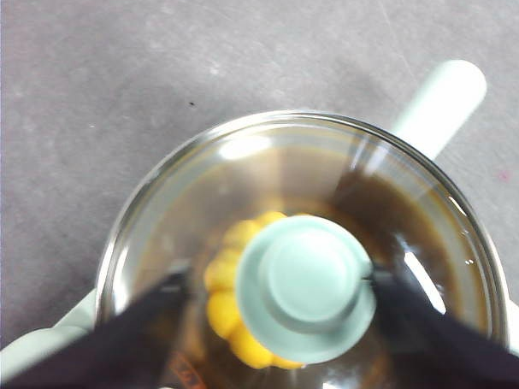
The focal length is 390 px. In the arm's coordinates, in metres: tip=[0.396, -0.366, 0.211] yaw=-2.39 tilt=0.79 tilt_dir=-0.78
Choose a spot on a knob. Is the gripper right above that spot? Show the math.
Knob: pixel (307, 286)
Where the gripper would land: (283, 277)
Offset right in the picture ≈ 0.007 m
Offset up in the picture ≈ -0.004 m
Picture right, in the arm's axes = (cos(yaw), sin(yaw)) = (cos(-2.39), sin(-2.39)) = (-0.731, -0.683)
Picture up, in the arm's axes = (-sin(yaw), cos(yaw)) = (0.683, -0.731)
Move = offset right * picture right + offset up * picture up = 0.007 * (-0.731, -0.683) + (-0.004) * (0.683, -0.731) = (-0.008, -0.002) m
Goal = tip + move = (0.396, -0.366) + (-0.008, -0.002) = (0.388, -0.368) m
Length of the move = sqrt((-0.008)^2 + (-0.002)^2) = 0.008 m
Lined up (within 0.02 m)? 0.008 < 0.02, so yes
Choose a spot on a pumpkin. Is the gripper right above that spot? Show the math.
Pumpkin: pixel (223, 308)
Where the gripper would land: (283, 277)
Offset right in the picture ≈ -0.026 m
Offset up in the picture ≈ -0.004 m
Picture right, in the arm's axes = (cos(yaw), sin(yaw)) = (cos(-2.39), sin(-2.39)) = (-0.731, -0.683)
Picture up, in the arm's axes = (-sin(yaw), cos(yaw)) = (0.683, -0.731)
Move = offset right * picture right + offset up * picture up = -0.026 * (-0.731, -0.683) + (-0.004) * (0.683, -0.731) = (0.016, 0.021) m
Goal = tip + move = (0.396, -0.366) + (0.016, 0.021) = (0.412, -0.345) m
Length of the move = sqrt(0.016^2 + 0.021^2) = 0.026 m
Lined up (within 0.02 m)? 0.026 >= 0.02, so no
